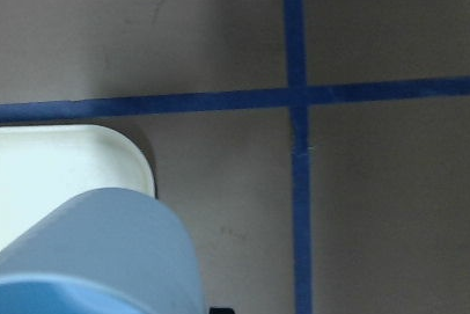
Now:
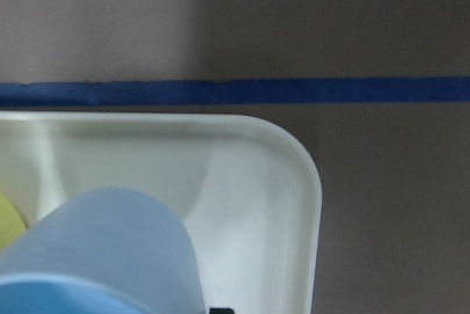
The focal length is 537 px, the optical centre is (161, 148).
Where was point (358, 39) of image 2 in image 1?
[171, 67]
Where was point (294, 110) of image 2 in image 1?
[132, 120]
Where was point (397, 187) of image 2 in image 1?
[214, 173]
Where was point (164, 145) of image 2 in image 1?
[39, 150]
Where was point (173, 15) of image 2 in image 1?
[37, 55]
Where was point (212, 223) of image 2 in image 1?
hidden
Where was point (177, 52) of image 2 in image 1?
[43, 81]
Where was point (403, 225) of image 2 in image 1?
[223, 202]
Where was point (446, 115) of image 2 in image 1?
[242, 118]
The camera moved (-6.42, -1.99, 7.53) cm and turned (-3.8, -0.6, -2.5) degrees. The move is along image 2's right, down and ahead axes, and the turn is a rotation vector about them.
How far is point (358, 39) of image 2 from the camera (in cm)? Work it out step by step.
In image 1: (171, 67)
Lens distortion: small
Corrected for the turn = (171, 67) rotated by (3.8, 0.6, 2.5) degrees = (181, 31)
Disparity in x = 181 - 358 = -177 px
Pixels from centre = 181 - 161 = 20 px
Depth = (focal length · move right - pixels from centre · move ahead) / disparity = (537 · (-6.42) - 20 · 7.53) / (-177) = (-3447.54 - 150.6) / (-177) = -3598.14 / (-177) = 20.3 cm
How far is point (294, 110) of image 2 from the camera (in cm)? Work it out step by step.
In image 1: (132, 120)
Lens distortion: small
Corrected for the turn = (132, 120) rotated by (3.8, 0.6, 2.5) degrees = (140, 83)
Disparity in x = 140 - 294 = -154 px
Pixels from centre = 140 - 161 = -21 px
Depth = (focal length · move right - pixels from centre · move ahead) / disparity = (537 · (-6.42) - (-21) · 7.53) / (-154) = (-3447.54 - (-158.13)) / (-154) = -3289.41 / (-154) = 21.4 cm
